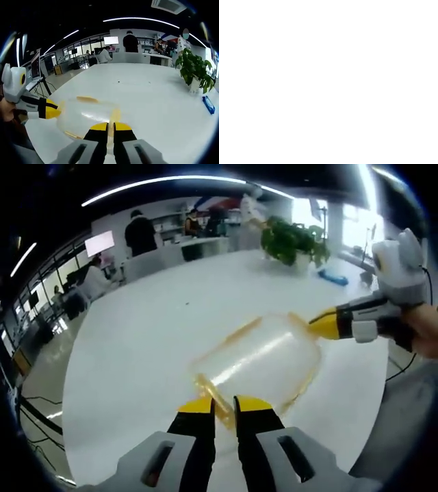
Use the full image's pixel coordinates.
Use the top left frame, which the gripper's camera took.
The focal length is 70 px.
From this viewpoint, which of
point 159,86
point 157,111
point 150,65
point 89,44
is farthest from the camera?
point 89,44

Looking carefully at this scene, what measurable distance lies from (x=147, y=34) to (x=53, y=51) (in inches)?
259.28

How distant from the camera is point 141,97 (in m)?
0.319

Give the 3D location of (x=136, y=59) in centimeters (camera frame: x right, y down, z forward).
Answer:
(36.4, -40.1, 90.0)

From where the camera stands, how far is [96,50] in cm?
397.2

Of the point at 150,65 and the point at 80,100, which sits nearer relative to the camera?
the point at 80,100

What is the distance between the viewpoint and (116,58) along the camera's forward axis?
0.974 m

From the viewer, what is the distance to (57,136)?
0.167 meters

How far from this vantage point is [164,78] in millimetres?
469

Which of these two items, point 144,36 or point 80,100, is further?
point 144,36

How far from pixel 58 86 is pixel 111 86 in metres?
2.476

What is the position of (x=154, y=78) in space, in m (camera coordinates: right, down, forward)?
(0.344, -0.069, 0.477)

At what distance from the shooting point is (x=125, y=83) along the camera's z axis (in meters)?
0.452

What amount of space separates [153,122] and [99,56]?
7.489ft

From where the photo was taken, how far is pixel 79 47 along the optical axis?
4359mm

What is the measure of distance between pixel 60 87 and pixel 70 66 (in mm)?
4261

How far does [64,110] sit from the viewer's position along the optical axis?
288mm

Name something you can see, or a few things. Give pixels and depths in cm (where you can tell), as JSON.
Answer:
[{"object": "container", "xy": [85, 114], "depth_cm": 24.7}, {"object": "plant", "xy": [195, 71]}, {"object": "laptop", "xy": [36, 68]}, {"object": "yellow latch", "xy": [115, 115]}]
